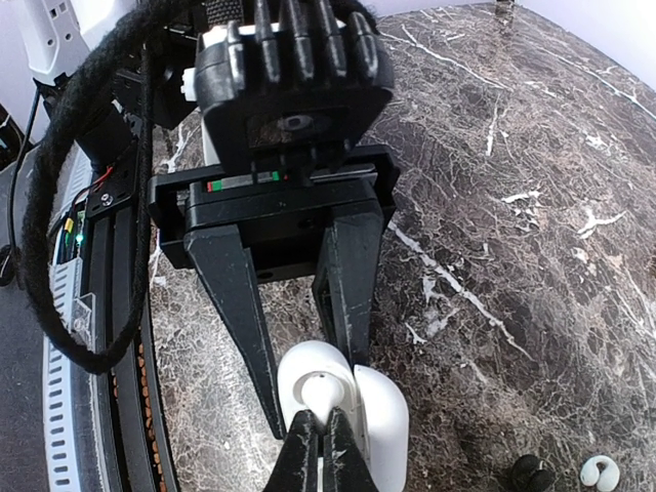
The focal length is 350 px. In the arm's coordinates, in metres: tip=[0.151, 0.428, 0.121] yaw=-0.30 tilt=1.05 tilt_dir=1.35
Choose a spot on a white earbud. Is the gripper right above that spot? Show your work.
White earbud: at (318, 388)
Where the gripper would land: (346, 442)
Gap right in the picture ≈ 0.001 m
Gap up in the picture ≈ 0.010 m
Picture right, in the arm's axes = (cos(yaw), sin(yaw)) = (cos(-0.30), sin(-0.30)) = (0.955, -0.296)
Picture up, in the arm's axes = (-sin(yaw), cos(yaw)) = (0.296, 0.955)
Move = gap right · picture right + gap up · picture up = 0.001 · (0.955, -0.296) + 0.010 · (0.296, 0.955) = (0.004, 0.009) m
Goal = tip + move = (0.151, 0.428) + (0.004, 0.009) = (0.155, 0.437) m
Length of the move = √(0.004² + 0.009²) = 0.010 m
Lined up (within 0.02 m)? 0.010 < 0.02, so yes
